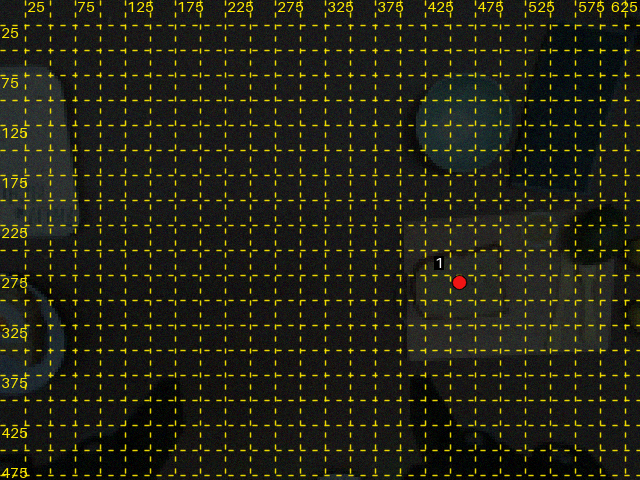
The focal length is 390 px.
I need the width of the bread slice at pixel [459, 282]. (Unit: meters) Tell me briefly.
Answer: Probably around 0.141 meters.
